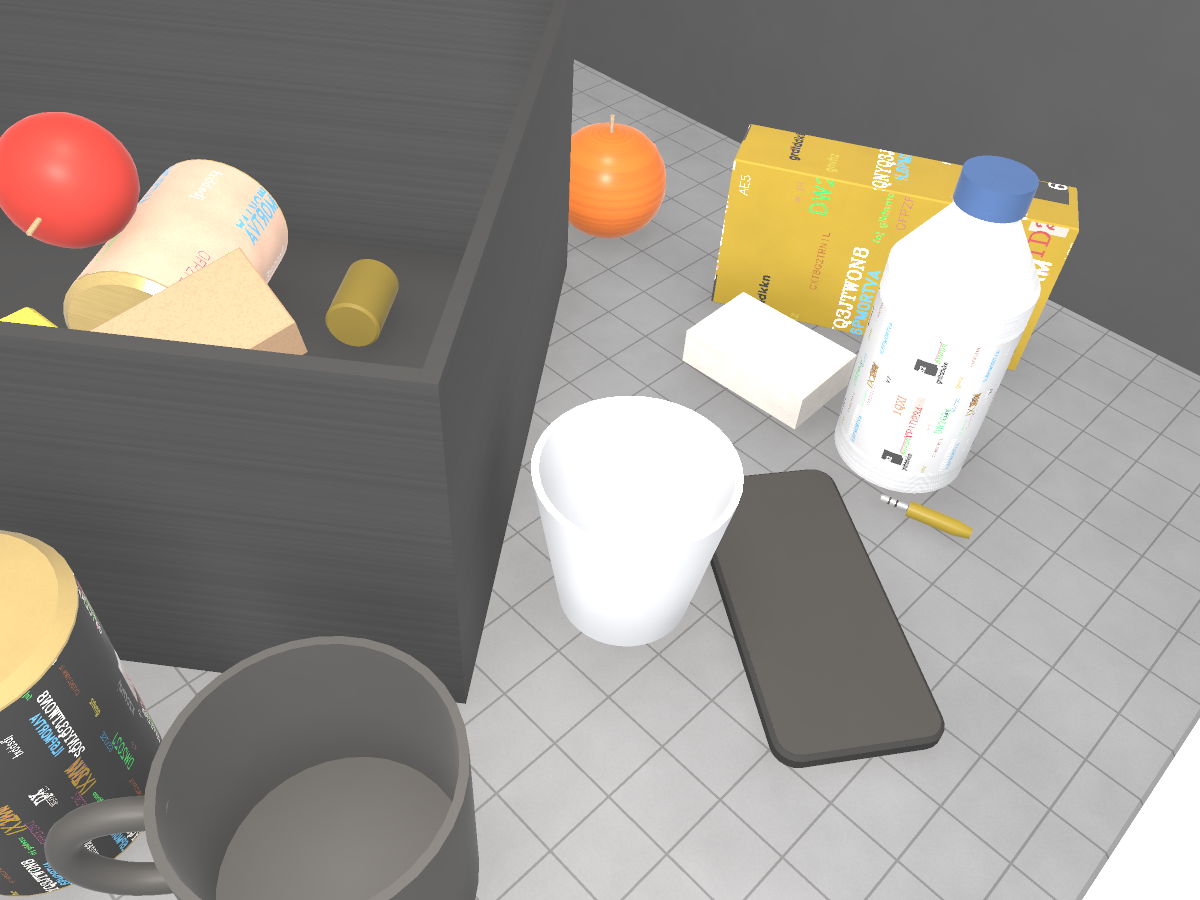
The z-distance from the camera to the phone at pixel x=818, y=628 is 419 mm.
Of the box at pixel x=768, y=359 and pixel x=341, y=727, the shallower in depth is pixel x=341, y=727.
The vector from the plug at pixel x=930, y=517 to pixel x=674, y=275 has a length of 222 mm.
